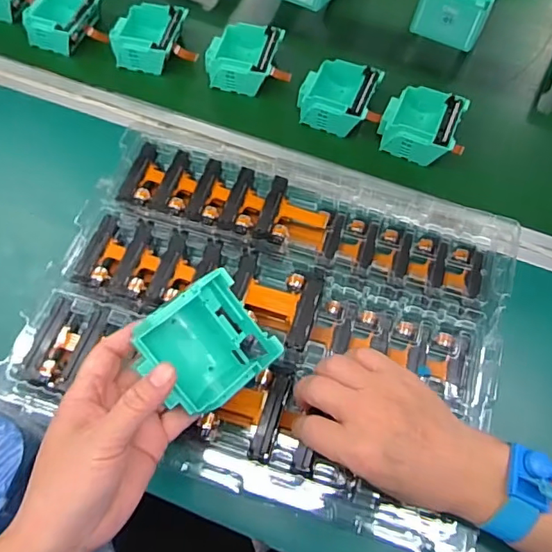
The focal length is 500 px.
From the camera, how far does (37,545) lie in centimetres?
28.7

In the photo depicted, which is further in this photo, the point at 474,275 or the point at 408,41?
the point at 408,41

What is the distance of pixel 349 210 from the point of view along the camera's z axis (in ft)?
1.543

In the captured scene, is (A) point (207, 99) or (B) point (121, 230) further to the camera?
(A) point (207, 99)

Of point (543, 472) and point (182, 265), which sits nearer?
point (543, 472)

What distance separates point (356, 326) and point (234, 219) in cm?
14.4

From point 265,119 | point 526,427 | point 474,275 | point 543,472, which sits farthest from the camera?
point 526,427

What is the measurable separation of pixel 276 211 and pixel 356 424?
21.0 centimetres

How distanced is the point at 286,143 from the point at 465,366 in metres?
0.301

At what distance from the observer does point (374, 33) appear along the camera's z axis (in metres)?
0.607

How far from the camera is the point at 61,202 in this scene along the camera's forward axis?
1.757 feet

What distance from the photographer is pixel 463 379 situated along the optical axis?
0.408m

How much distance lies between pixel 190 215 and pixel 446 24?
0.381 metres

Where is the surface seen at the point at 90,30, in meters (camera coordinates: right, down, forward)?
(-0.227, -0.302, 0.611)

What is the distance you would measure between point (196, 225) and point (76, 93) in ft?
0.821

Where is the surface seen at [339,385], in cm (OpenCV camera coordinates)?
(4.3, 7.2, 33.1)

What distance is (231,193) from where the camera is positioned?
462 mm

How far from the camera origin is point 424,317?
0.421m

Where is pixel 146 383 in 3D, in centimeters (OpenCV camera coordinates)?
(-7.7, 6.4, 31.5)

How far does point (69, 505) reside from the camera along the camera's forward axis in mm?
291

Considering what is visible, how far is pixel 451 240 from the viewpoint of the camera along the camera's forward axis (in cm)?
44.8

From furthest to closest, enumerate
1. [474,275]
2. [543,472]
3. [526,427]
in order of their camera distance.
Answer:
[526,427]
[474,275]
[543,472]

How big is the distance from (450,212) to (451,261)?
0.045 metres
